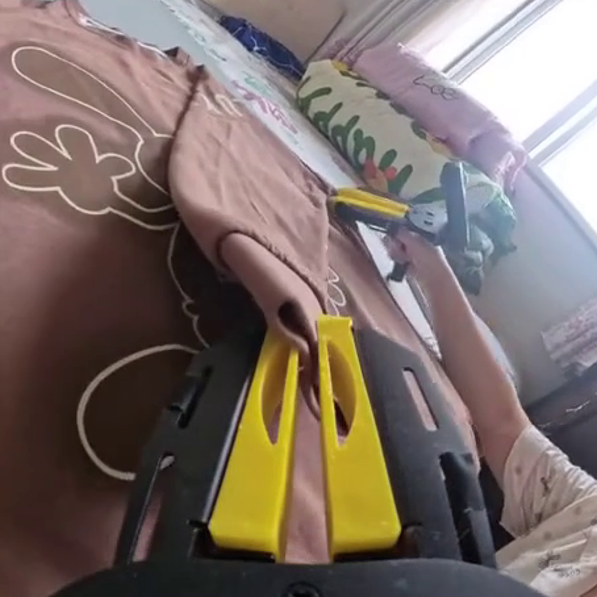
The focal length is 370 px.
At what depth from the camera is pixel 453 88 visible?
188.5 cm

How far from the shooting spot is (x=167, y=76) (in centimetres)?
73.1

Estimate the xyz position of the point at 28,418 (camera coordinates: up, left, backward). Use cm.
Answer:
(-7.2, 16.8, -18.7)

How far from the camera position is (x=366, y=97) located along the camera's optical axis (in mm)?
2024

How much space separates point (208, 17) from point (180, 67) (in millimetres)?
2221

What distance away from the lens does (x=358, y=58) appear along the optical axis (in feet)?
7.619

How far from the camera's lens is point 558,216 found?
216.0 centimetres

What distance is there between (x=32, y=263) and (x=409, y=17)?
3687 millimetres

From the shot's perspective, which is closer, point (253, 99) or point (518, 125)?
point (253, 99)

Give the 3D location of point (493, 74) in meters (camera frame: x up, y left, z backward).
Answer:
(2.131, -1.809, -2.829)

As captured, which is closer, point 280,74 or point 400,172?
point 400,172

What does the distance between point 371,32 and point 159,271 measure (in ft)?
11.980

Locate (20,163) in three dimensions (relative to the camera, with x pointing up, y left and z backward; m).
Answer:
(0.135, 0.275, -0.294)

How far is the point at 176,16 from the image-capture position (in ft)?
5.064

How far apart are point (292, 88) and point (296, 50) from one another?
1175 mm

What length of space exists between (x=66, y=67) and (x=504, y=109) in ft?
11.415

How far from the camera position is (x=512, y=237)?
2.287 metres

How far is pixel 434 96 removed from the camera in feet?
6.314

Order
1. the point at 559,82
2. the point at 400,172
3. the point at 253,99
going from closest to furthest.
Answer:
the point at 253,99
the point at 400,172
the point at 559,82

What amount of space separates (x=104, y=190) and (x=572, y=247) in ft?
8.823

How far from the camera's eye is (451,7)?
2419 mm

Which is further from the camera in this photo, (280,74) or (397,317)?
(280,74)

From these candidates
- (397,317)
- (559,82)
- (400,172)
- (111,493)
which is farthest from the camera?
(559,82)
